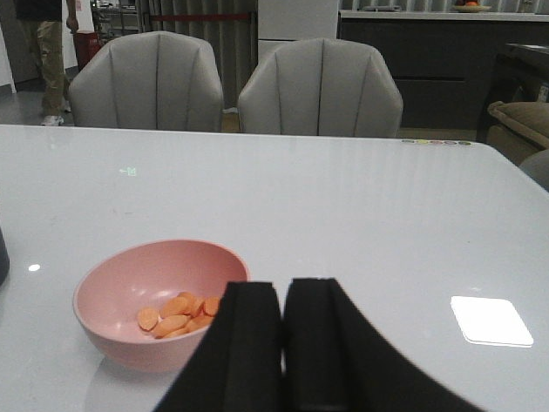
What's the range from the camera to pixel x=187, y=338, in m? 0.290 m
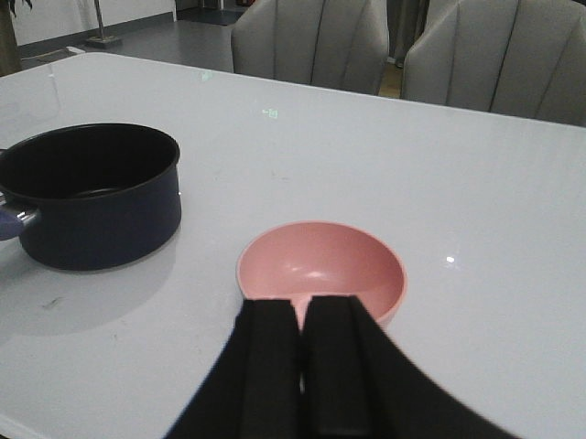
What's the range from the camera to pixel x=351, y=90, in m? 1.321 m
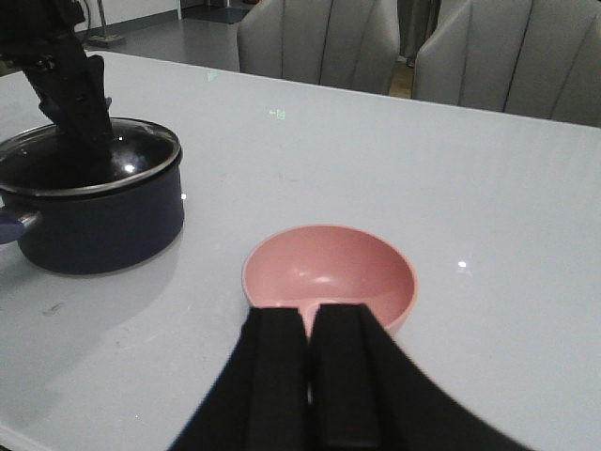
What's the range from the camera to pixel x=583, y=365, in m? 0.362 m
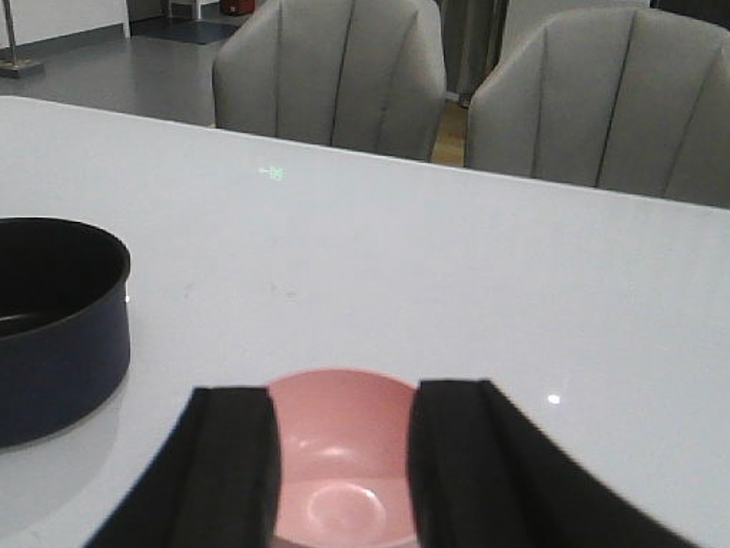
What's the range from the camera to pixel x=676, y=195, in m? 1.224 m
